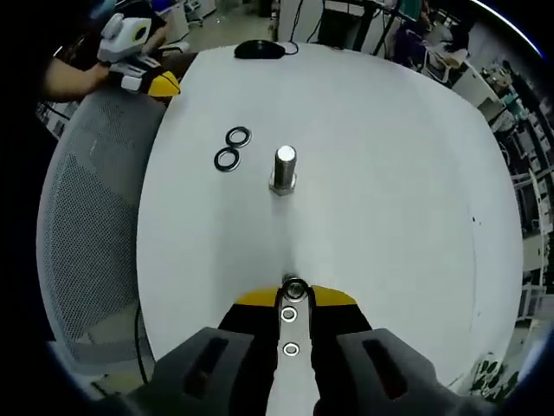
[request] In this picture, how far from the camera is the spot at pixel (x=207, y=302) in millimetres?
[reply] About 172 mm.
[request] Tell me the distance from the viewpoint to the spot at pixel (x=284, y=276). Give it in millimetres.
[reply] About 187 mm.
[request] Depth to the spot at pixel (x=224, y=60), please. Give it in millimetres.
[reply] About 296 mm.
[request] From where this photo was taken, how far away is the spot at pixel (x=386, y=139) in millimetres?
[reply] About 251 mm.
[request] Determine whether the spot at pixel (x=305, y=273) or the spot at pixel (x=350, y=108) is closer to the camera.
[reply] The spot at pixel (x=305, y=273).
